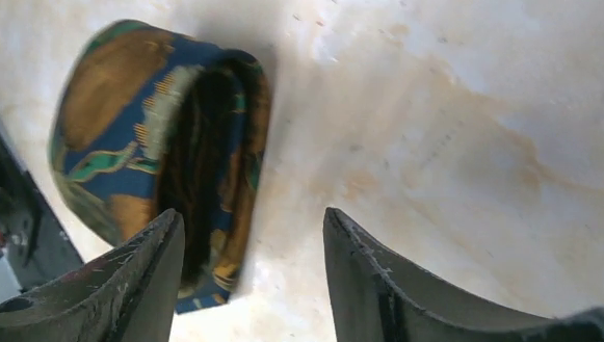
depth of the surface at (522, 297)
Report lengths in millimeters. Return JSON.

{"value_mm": 147}

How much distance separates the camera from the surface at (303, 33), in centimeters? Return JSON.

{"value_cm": 18.3}

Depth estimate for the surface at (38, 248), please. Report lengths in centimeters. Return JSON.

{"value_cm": 38.4}

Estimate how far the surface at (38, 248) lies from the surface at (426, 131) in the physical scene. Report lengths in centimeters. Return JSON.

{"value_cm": 36.8}

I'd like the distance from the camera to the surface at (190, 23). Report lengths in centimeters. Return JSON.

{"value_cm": 22.4}

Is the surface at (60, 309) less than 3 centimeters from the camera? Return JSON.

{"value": false}

